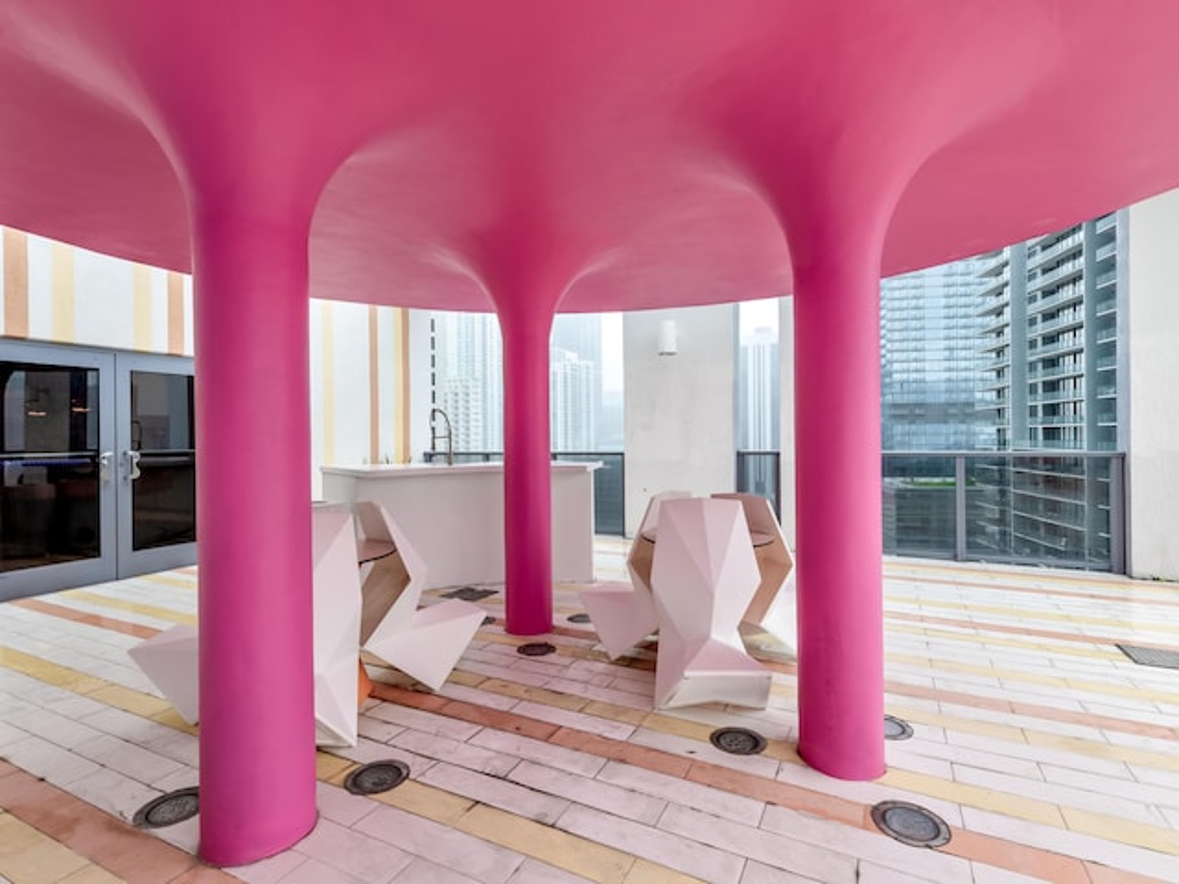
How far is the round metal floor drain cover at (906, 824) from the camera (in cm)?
197.6
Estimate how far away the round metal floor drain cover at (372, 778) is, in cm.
230.5
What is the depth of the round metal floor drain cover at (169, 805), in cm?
213.7
